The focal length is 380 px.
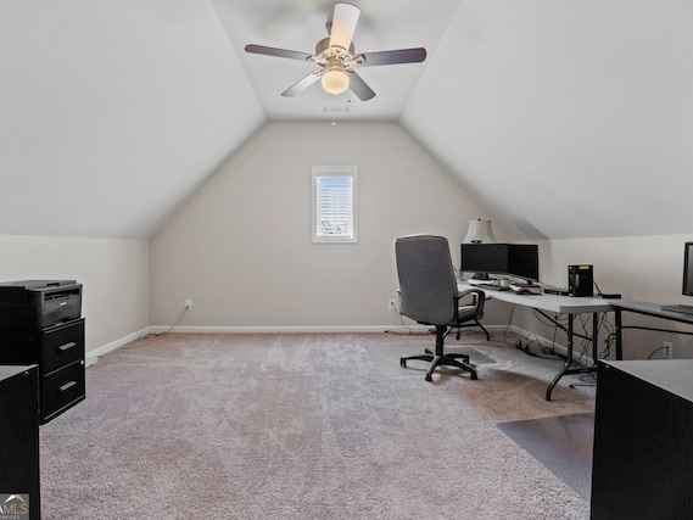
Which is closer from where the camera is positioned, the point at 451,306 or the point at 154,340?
the point at 451,306

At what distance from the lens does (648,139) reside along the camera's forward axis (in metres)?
2.18

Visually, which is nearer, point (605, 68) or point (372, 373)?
point (605, 68)

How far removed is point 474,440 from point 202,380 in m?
2.06

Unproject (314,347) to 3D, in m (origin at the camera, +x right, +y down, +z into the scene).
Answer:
(-0.34, 0.93, 4.01)

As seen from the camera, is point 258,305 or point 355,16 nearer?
point 355,16

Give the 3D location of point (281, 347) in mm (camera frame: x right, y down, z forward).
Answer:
(-687, 932, 4006)

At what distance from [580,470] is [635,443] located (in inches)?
32.6

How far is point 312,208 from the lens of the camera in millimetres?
4725

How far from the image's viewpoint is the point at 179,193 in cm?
420

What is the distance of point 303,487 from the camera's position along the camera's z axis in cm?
165

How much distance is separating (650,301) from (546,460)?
1.81 meters

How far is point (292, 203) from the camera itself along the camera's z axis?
4721 mm

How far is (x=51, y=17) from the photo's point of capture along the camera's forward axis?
1701 mm

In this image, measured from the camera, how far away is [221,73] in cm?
309

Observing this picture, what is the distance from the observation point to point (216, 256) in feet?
15.3

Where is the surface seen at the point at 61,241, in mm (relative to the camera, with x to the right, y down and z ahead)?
(-2388, -152, 3133)

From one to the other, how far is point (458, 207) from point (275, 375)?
308cm

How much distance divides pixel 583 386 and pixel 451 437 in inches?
57.6

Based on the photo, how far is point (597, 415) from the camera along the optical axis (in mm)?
1308

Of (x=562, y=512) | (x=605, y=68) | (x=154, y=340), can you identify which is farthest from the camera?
(x=154, y=340)

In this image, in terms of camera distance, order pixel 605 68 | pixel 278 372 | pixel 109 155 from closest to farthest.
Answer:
pixel 605 68 < pixel 109 155 < pixel 278 372

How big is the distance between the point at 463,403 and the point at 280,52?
2.59 m
